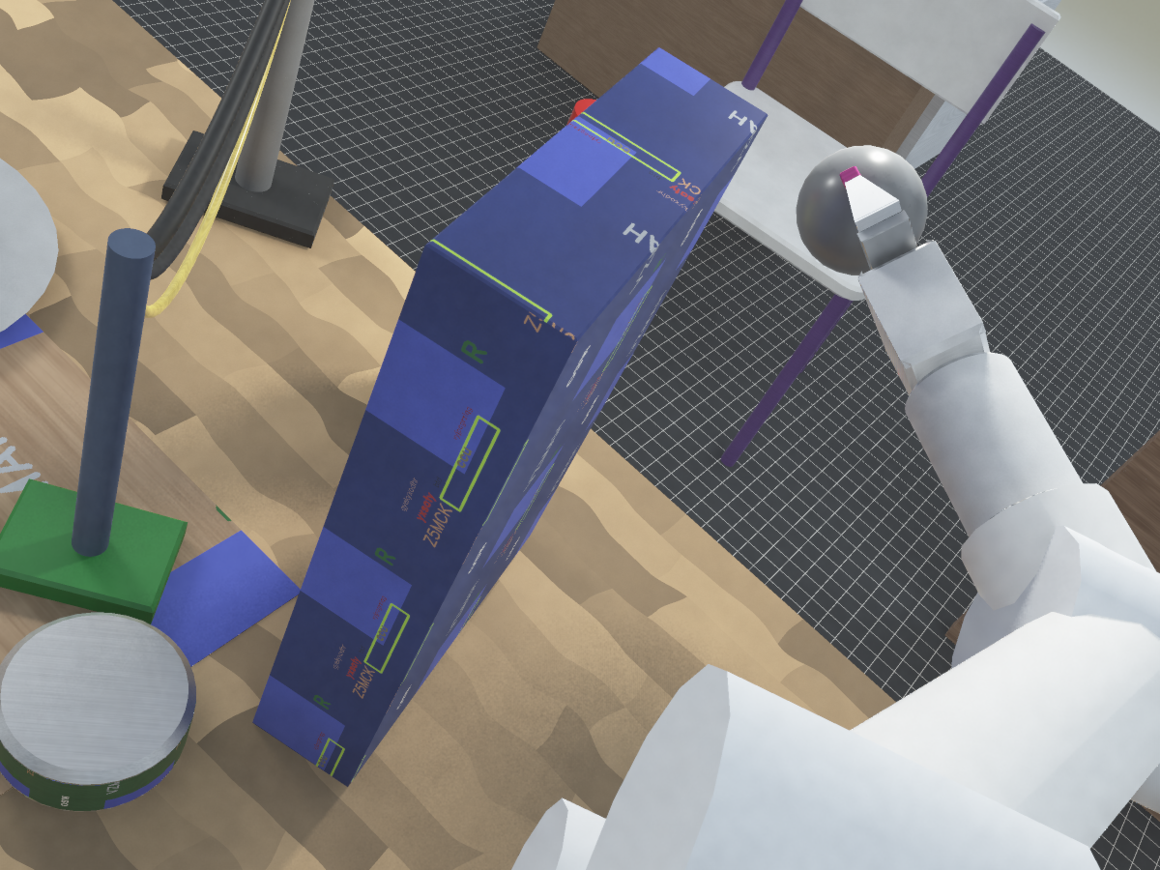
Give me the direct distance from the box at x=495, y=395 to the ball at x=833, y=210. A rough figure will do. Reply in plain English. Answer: Estimated: 11 inches.
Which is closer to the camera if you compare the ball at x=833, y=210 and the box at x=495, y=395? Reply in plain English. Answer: The closer one is the box.
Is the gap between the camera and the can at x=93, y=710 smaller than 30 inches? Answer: Yep
